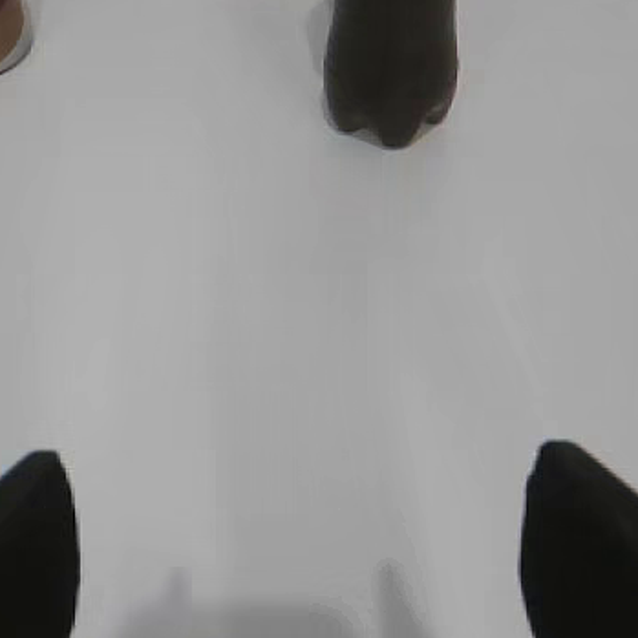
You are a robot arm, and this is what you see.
how far to strafe and how far to raise or lower to aim at the cola bottle at x=392, y=55
(in mm) Digits only. Use signs: + is left and down.
-42, -22

Robot, how far forward along the gripper's pointing direction is the cola bottle at x=392, y=55 from your fingertips in mm? Digits only.
286

